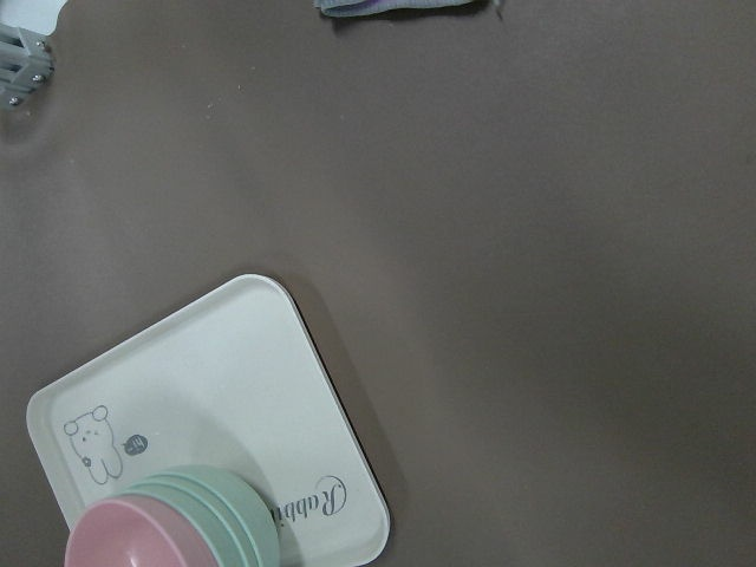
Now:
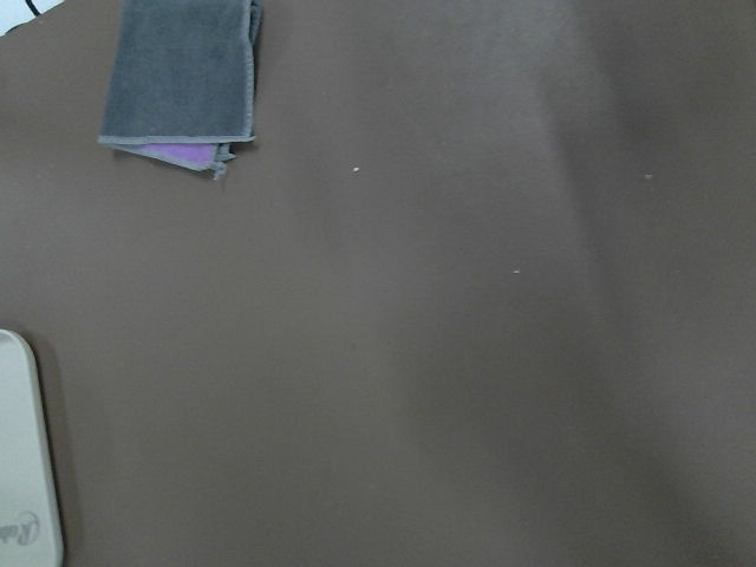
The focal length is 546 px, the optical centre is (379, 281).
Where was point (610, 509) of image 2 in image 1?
out of view
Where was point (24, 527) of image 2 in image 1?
[326, 495]
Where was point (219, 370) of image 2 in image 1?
[550, 243]
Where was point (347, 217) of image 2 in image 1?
out of view
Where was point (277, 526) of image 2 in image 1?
[682, 409]
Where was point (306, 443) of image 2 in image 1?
[704, 297]
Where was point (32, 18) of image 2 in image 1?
out of view
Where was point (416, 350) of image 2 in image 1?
out of view
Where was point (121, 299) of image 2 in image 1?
[389, 198]
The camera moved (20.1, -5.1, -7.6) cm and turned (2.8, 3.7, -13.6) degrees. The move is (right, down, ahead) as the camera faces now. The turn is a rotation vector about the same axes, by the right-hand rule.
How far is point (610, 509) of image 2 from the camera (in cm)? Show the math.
In image 1: out of view, so can't triangulate
Estimated depth ≈ 32.0 cm
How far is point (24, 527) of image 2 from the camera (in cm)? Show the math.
In image 1: (326, 495)
Lens distortion: small
Corrected for the turn = (326, 495) rotated by (-2.8, -3.7, 13.6) degrees = (235, 505)
Shift in x = 235 − 24 = 211 px
Pixels from centre = 235 − 379 = -144 px
Depth = (focal length × move right − pixels from centre × move ahead) ÷ shift = (546 × 20.1 − (-144) × (-7.6)) ÷ 211 = (10974.6 − 1094.4) ÷ 211 = 9880.2 ÷ 211 = 46.8 cm
